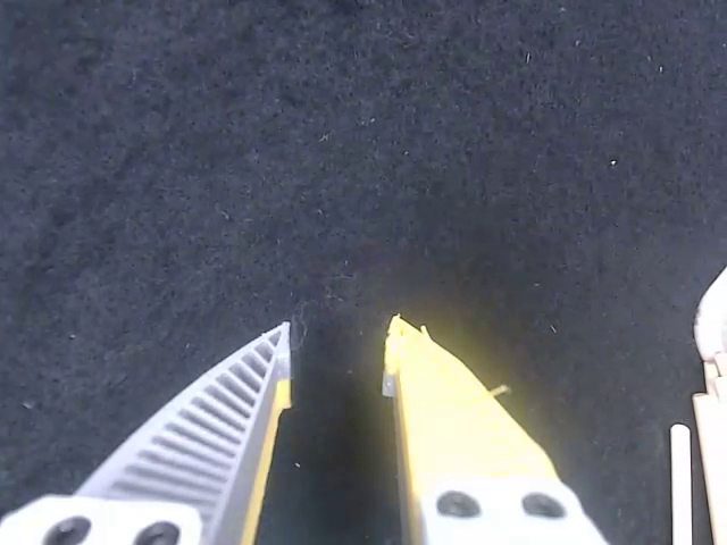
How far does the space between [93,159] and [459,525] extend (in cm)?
11.5

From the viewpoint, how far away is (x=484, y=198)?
0.160 m

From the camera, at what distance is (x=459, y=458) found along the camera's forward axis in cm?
8.6

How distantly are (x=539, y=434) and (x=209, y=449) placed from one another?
0.381 feet

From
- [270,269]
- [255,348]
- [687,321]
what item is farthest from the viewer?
[687,321]

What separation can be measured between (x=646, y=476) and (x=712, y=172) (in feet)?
0.362

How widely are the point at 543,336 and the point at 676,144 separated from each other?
0.281ft

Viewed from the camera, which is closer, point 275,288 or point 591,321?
point 275,288

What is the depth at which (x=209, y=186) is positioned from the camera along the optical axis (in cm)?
13.6

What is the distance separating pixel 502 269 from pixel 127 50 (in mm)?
122

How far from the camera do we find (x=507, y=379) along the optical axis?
0.162 meters

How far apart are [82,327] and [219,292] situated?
0.110 feet

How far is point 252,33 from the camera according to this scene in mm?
139

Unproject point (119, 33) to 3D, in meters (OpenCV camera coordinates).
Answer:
(-0.058, -0.058, 0.130)

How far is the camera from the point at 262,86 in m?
0.140

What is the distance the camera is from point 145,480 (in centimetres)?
8.1

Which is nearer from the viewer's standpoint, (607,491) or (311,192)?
(311,192)

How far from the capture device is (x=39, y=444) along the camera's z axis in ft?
0.409

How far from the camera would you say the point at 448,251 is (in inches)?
6.15

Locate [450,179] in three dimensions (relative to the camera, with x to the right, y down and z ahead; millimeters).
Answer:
(30, -26, 157)

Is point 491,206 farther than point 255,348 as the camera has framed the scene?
Yes

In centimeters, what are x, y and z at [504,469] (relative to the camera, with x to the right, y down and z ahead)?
(2.5, 3.3, 8.3)

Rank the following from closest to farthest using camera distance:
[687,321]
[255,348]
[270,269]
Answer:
[255,348]
[270,269]
[687,321]
